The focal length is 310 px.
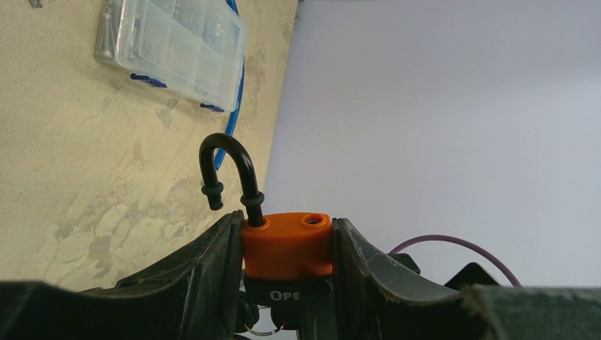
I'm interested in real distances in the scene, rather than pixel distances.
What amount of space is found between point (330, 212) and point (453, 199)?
0.27 metres

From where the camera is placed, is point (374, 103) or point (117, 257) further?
point (374, 103)

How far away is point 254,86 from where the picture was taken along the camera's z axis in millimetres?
607

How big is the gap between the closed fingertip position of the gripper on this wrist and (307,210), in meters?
0.58

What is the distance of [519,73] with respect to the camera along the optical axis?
2.156 feet

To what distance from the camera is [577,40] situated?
63.9cm

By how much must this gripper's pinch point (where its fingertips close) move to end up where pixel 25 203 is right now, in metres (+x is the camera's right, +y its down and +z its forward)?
(-0.224, 0.001, 0.101)

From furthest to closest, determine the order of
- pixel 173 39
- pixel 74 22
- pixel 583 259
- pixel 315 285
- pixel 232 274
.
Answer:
pixel 583 259 > pixel 173 39 > pixel 74 22 > pixel 315 285 > pixel 232 274

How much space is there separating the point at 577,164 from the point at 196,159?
720 mm

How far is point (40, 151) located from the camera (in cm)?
25.4

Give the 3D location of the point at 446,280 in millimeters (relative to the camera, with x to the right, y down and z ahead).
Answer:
(291, 223, 625)

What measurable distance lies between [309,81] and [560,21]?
0.57 meters

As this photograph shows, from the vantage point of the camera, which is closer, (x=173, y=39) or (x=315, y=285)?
(x=315, y=285)

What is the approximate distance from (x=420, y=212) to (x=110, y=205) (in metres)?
0.57

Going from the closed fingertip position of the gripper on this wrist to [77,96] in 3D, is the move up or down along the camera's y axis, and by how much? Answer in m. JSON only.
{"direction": "up", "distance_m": 0.094}

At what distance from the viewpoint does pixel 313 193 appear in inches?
28.69

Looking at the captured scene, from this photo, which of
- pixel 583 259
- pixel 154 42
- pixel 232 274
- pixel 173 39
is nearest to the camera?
pixel 232 274

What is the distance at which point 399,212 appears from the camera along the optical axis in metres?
0.67

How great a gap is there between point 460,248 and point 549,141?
28.7 centimetres

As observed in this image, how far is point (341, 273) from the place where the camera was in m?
0.11

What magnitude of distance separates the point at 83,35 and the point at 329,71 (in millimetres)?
578

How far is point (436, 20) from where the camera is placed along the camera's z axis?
726mm

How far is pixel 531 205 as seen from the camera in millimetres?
609

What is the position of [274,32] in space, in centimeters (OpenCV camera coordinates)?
(-6.6, -30.1, 65.4)

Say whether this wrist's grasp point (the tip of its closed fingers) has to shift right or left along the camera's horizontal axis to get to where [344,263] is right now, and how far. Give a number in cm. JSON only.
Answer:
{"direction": "right", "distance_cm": 2.2}

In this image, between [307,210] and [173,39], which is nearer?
[173,39]

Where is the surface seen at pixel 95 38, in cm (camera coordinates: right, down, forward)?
(-19.8, -12.7, 28.4)
